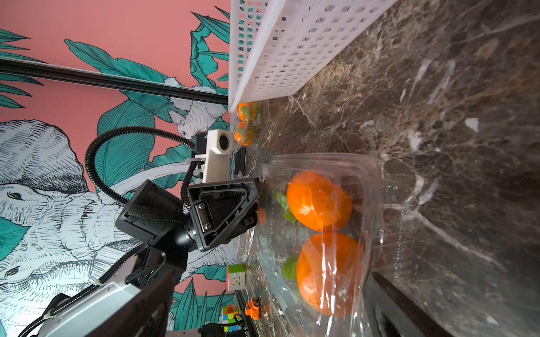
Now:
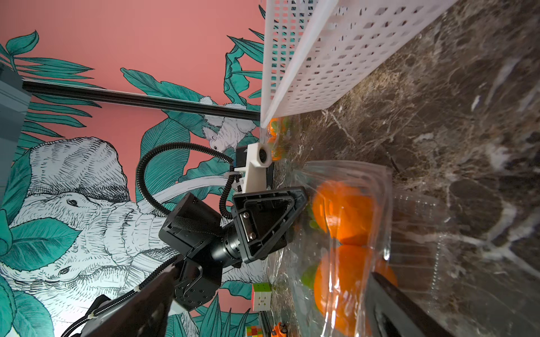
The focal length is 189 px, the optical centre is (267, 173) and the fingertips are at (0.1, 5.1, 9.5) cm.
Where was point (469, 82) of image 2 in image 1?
[399, 77]
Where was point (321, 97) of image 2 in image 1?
[286, 84]
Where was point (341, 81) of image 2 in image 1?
[302, 70]
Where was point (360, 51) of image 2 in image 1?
[316, 44]
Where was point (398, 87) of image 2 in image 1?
[350, 78]
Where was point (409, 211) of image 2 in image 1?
[356, 187]
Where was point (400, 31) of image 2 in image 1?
[349, 27]
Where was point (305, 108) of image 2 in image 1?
[271, 94]
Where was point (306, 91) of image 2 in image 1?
[270, 78]
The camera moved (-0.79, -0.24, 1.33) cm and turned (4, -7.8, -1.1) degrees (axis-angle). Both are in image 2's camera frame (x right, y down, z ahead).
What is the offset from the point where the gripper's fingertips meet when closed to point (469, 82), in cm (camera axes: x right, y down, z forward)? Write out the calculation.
In image 1: (399, 77)
Lens distortion: small
With the camera's turn undone = (399, 77) rotated by (-4, 7.8, 1.1) degrees = (438, 86)
Parallax in x = 438 - 469 = -31 px
Pixels from centre = 438 - 267 = 171 px
Depth = (focal length * move right - pixels from centre * move ahead) / parallax = (189 * (-0.79) - 171 * 1.33) / (-31) = (-149.31 - 227.43) / (-31) = -376.74 / (-31) = 12.2 cm
Right of the camera ≈ 13.1 cm
Down from the camera ≈ -5.4 cm
From the fingertips = (right, down, depth) - fingertips = (13.1, -5.4, 12.2) - (0.1, 5.1, 9.5) = (13.0, -10.5, 2.7) cm
Between the fingers? no
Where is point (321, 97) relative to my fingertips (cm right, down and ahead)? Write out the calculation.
In image 1: (286, 84)
Lens distortion: small
With the camera's turn undone = (286, 84) rotated by (-4, 7.8, 1.1) degrees = (313, 98)
Parallax in x = 313 - 321 = -8 px, too small to triangulate
Depth by eye ≈ 24.2 cm
Right of the camera ≈ 7.0 cm
Down from the camera ≈ -9.0 cm
From the fingertips = (right, down, depth) - fingertips = (7.0, -9.0, 24.2) - (0.1, 5.1, 9.5) = (6.9, -14.1, 14.7) cm
Between the fingers? no
